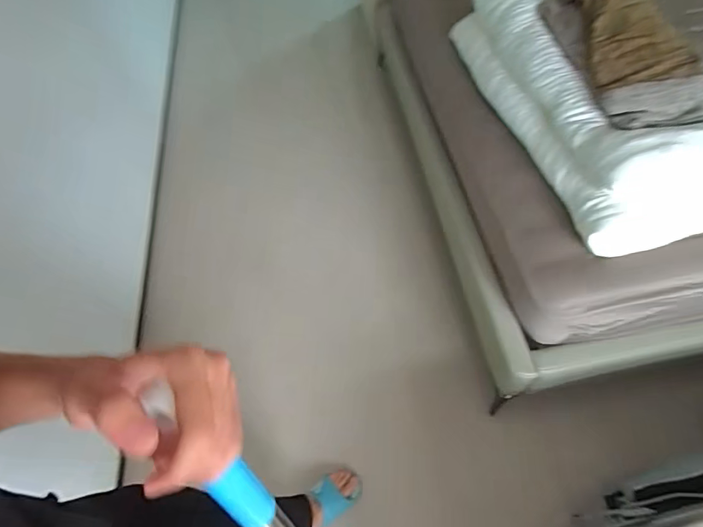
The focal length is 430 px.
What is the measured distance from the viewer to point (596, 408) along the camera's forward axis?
5.142ft

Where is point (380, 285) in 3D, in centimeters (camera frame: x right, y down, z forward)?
(11.8, 8.3, 164.6)

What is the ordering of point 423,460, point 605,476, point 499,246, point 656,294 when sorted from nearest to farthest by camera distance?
point 656,294 → point 499,246 → point 605,476 → point 423,460

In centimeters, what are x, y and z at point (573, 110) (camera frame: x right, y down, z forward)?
(59.2, -40.7, 108.9)

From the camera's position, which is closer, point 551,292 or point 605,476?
point 551,292

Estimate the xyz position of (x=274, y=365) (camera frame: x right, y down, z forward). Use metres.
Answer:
(-0.298, 0.400, 1.770)

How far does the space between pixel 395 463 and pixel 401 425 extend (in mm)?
139

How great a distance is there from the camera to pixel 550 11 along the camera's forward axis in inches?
49.08

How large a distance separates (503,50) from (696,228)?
77.7 centimetres

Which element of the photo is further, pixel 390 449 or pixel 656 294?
pixel 390 449

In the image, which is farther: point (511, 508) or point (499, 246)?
point (511, 508)

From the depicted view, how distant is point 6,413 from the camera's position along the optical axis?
0.333 meters

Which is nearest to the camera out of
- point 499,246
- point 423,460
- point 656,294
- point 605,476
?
point 656,294

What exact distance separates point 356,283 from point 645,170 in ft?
3.340

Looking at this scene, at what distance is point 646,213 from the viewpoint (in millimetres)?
986

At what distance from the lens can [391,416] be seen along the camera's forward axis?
1.729m

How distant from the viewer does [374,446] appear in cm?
172.7

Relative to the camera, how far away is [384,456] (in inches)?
67.48

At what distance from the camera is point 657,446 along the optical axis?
4.696ft

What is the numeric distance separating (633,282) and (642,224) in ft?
0.467

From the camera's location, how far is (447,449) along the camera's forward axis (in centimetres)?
166.2

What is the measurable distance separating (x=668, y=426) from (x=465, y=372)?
2.290 feet

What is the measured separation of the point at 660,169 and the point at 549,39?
551 mm
